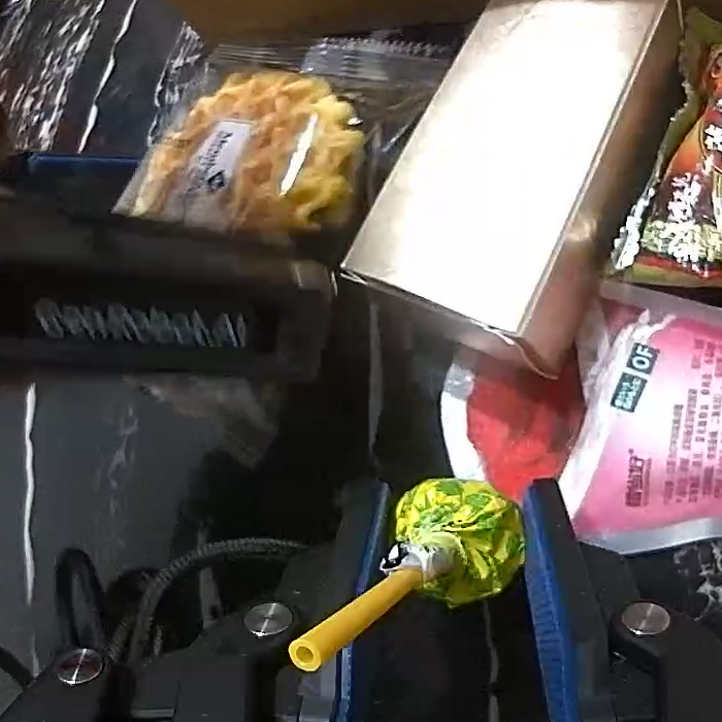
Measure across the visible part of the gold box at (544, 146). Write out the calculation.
True size: about 5.2 cm
Opposite edges: (437, 91), (635, 194)
Size in pixels = sqrt((635 - 437)^2 + (194 - 91)^2) = 223 px
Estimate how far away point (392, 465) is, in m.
0.16
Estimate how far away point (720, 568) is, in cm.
13.0
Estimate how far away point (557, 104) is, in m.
0.13
